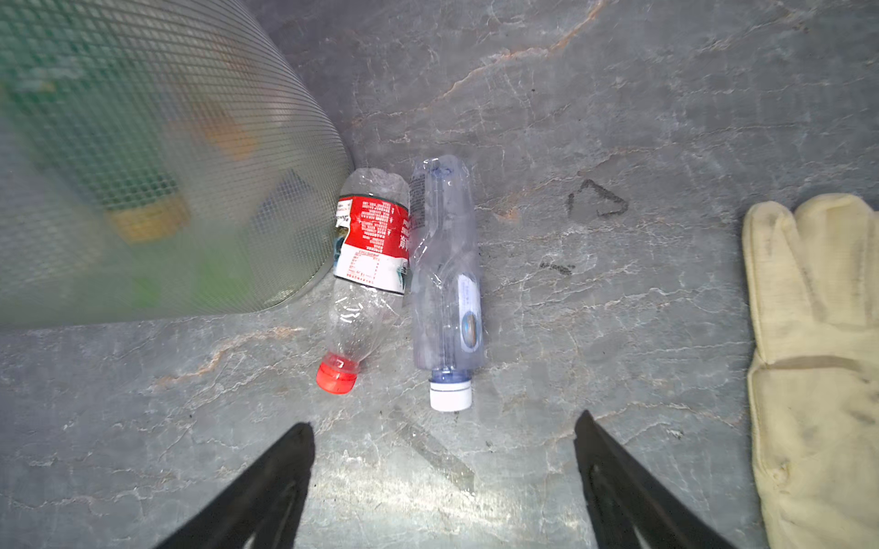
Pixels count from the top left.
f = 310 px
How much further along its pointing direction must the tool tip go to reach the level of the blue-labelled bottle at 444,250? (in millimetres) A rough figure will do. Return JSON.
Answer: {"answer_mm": 150}
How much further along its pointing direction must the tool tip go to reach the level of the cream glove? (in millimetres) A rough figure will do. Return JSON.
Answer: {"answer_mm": 140}
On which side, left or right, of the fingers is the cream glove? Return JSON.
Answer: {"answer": "right"}
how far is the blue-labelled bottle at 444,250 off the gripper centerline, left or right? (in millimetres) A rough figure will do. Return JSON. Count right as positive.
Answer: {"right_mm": 3}
